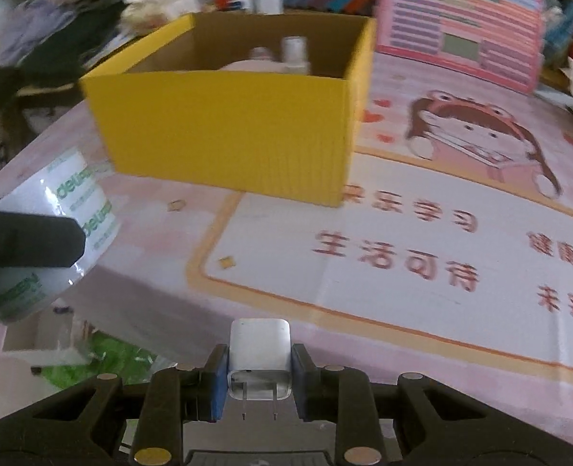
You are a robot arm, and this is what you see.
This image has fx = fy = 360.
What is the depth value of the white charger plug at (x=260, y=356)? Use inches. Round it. That's 5 in.
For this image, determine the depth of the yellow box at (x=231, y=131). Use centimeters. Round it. 27 cm, roughly.
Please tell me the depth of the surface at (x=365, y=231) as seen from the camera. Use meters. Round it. Approximately 0.29 m.
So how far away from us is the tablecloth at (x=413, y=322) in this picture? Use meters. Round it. It's 0.23 m away.
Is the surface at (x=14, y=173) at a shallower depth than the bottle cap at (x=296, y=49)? nope
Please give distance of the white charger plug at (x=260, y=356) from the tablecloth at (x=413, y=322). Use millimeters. Somewhere around 154 mm.
